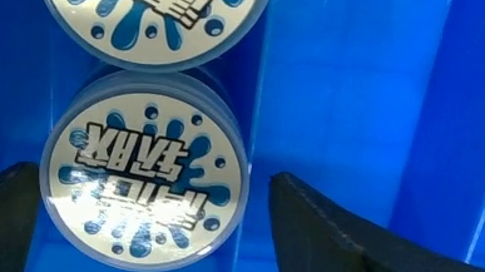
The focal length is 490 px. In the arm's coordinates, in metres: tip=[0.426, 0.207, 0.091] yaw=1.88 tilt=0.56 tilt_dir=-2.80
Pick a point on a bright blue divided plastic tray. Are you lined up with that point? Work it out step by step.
Bright blue divided plastic tray: at (401, 78)
Going straight down, the gripper lands at: (151, 178)
Gap right in the picture: about 0.102 m
Gap up in the picture: about 0.016 m
Picture right, in the arm's axes = (cos(yaw), sin(yaw)) = (cos(1.88), sin(1.88)) = (-0.304, 0.953)
Picture up, in the arm's axes = (-sin(yaw), cos(yaw)) = (-0.953, -0.304)
Move = gap right * picture right + gap up * picture up = 0.102 * (-0.304, 0.953) + 0.016 * (-0.953, -0.304) = (-0.046, 0.092) m
Goal = tip + move = (0.426, 0.207) + (-0.046, 0.092) = (0.380, 0.299) m
Length of the move = sqrt((-0.046)^2 + 0.092^2) = 0.103 m
Lined up (within 0.02 m)? 0.103 >= 0.02, so no
